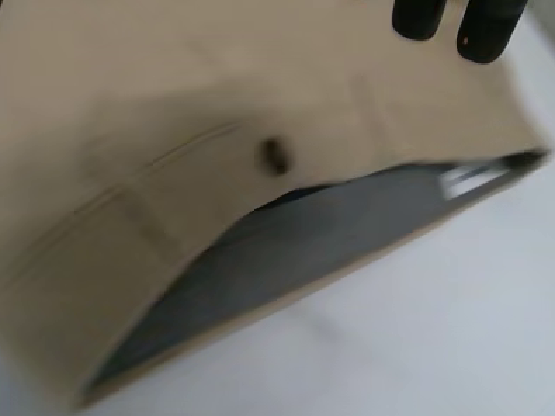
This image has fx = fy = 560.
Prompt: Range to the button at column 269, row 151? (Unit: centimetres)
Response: The button at column 269, row 151 sits 28.3 centimetres from the camera.

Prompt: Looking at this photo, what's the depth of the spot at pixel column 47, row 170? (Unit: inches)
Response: From the viewpoint of this photo, the spot at pixel column 47, row 170 is 8.4 inches away.

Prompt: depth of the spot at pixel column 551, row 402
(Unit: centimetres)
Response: The spot at pixel column 551, row 402 is at a depth of 33.0 centimetres.

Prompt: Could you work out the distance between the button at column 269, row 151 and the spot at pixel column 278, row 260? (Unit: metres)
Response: Between the button at column 269, row 151 and the spot at pixel column 278, row 260, the distance is 0.058 metres.

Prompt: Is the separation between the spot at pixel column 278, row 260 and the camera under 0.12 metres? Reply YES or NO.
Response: NO

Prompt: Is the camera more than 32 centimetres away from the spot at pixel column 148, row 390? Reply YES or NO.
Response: NO

